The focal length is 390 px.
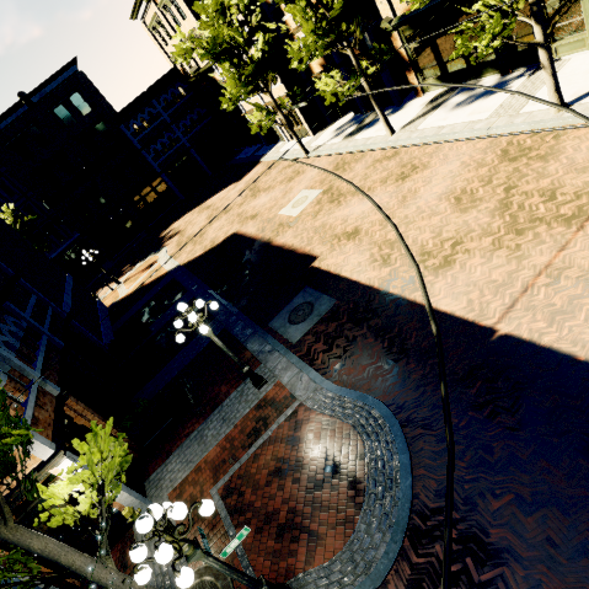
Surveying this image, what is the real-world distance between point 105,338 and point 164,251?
11.2 metres

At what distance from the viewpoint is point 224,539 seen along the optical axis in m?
8.82

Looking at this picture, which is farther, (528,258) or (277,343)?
(277,343)

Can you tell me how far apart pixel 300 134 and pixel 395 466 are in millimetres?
27115

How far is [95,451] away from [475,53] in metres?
21.4

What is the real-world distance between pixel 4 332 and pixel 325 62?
75.3ft

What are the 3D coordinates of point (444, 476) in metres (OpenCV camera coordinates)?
(2.76, 3.39, 7.39)

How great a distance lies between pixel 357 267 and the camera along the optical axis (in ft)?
45.5

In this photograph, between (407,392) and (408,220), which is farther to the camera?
(408,220)

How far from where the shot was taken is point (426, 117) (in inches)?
766

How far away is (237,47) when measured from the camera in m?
21.9

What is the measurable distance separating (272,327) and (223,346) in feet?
11.0

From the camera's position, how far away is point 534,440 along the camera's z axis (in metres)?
7.03

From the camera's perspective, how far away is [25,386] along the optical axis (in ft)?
35.6

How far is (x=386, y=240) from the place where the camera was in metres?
14.0

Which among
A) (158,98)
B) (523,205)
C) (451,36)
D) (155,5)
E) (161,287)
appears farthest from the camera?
(158,98)

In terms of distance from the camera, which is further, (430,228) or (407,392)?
(430,228)

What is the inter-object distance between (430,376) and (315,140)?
2252 centimetres

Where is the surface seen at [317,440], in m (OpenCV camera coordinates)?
(0.54, 3.51, 9.39)

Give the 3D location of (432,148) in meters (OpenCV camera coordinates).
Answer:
(5.78, -6.17, 17.11)

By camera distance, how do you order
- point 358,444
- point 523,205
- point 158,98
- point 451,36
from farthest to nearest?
point 158,98
point 451,36
point 523,205
point 358,444

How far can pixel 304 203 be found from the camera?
824 inches

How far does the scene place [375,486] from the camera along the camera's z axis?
25.9ft
